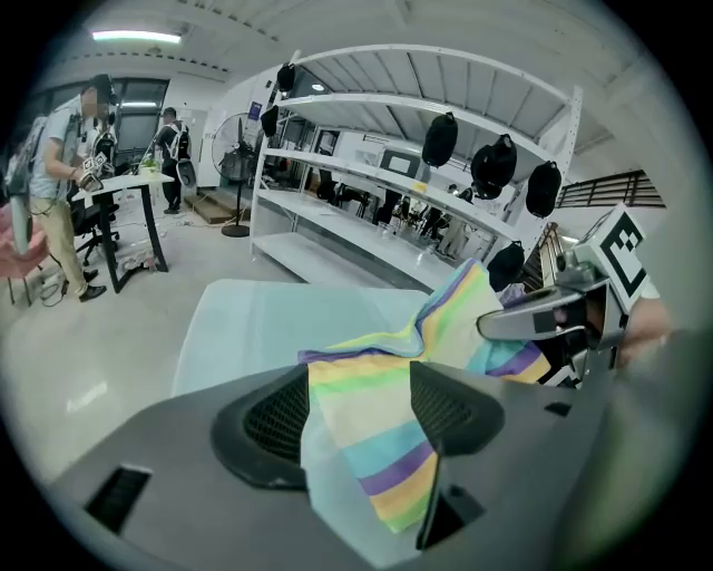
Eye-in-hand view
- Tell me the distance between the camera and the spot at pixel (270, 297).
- It's about 31.3 cm away.
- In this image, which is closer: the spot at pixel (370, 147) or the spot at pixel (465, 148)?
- Closer: the spot at pixel (465, 148)
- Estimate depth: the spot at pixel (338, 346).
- It's roughly 25.3 cm from the lens.
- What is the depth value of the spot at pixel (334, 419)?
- Roughly 15.7 cm from the viewpoint.
